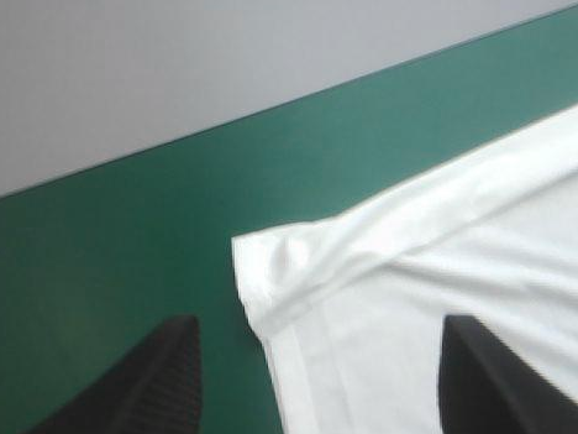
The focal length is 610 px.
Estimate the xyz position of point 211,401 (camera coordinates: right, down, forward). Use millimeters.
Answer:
(-55, 133, 450)

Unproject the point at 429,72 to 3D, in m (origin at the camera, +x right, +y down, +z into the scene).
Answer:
(0.130, -0.135, 0.560)

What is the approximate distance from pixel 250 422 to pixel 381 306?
12.5 centimetres

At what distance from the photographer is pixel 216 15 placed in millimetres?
640

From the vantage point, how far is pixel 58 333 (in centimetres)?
49.8

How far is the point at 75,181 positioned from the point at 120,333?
16.1 cm

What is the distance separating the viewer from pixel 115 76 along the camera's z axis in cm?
62.2

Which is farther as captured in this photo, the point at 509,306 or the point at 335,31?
the point at 335,31

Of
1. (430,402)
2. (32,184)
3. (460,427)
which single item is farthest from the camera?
(32,184)

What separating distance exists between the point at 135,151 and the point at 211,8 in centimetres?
18.6

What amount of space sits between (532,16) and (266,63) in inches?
10.19

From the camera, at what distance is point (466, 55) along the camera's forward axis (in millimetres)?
562

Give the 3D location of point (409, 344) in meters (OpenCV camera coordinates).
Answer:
(0.087, 0.092, 0.442)

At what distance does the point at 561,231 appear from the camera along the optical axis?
0.46 metres

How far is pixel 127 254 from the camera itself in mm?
522

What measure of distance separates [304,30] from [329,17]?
29 millimetres

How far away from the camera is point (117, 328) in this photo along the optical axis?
0.49m

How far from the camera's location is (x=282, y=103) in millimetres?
570

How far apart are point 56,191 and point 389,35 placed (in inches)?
13.60

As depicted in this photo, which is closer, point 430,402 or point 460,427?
point 460,427

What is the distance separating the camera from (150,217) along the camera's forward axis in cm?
53.6

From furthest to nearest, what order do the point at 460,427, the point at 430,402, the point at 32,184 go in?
the point at 32,184 → the point at 430,402 → the point at 460,427

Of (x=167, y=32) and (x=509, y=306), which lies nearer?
(x=509, y=306)
